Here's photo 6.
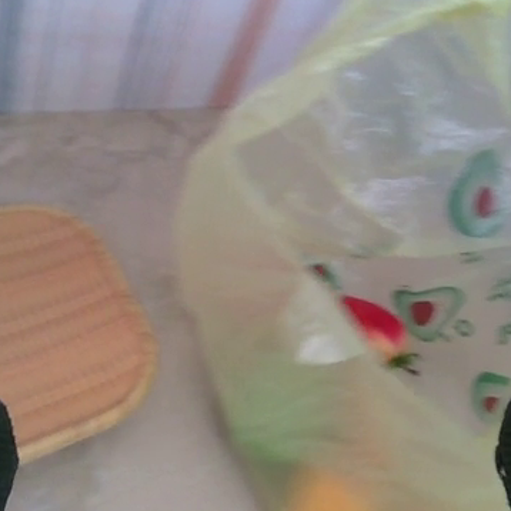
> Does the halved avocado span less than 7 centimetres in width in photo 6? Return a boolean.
True
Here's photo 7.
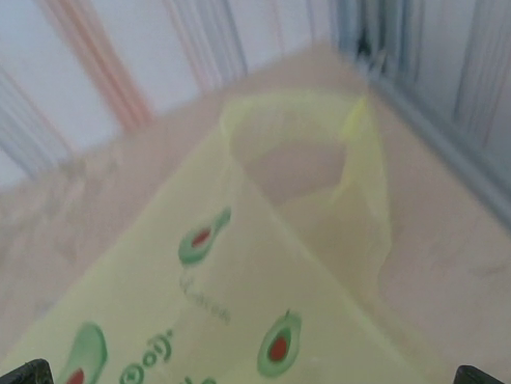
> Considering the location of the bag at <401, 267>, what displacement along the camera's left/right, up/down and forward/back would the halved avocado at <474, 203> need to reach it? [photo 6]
Left by 1.9 centimetres / down by 5.2 centimetres / forward by 11.7 centimetres
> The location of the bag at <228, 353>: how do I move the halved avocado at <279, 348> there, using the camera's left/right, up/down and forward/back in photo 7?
Left by 3.7 centimetres / down by 0.4 centimetres / back by 0.0 centimetres
